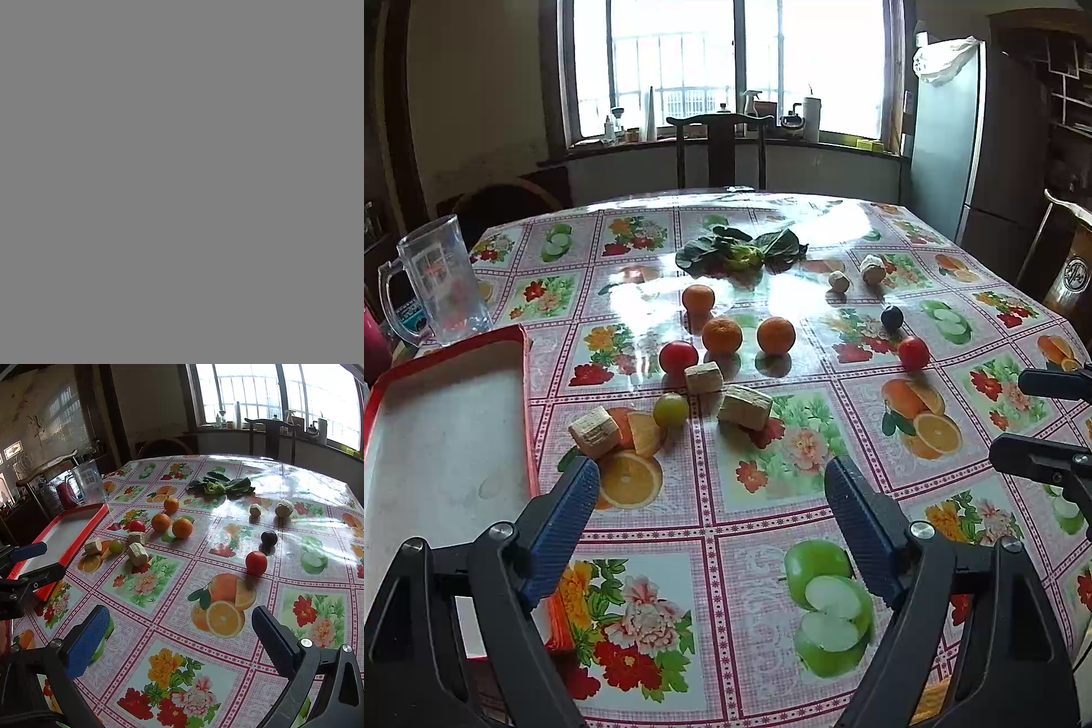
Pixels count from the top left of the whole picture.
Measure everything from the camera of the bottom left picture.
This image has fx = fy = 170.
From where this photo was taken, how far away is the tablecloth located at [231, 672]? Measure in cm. Depth: 13.4 cm.
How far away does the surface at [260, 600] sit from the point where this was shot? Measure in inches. 7.6 in from the camera.
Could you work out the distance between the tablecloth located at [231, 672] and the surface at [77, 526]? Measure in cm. Looks like 49.4 cm.
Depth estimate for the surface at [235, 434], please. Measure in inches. 49.8 in from the camera.
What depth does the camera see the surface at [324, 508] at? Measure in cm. It's 28.9 cm away.
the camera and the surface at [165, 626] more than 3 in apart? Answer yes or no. Yes
